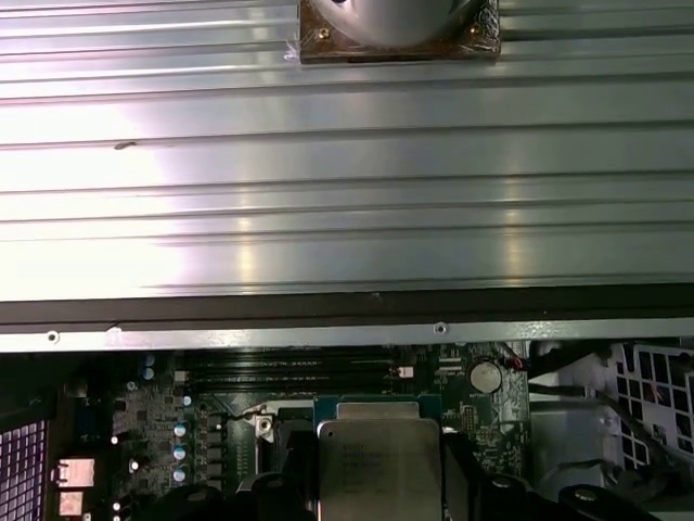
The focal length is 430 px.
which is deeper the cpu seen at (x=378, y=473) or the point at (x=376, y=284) the point at (x=376, y=284)
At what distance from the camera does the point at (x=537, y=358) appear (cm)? approx. 30.3 cm
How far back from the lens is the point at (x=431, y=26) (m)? approx. 0.319 m
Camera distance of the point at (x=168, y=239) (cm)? approx. 33.5 cm
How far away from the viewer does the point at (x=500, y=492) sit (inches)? approx. 3.8 in
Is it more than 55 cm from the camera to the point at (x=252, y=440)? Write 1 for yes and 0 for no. 0
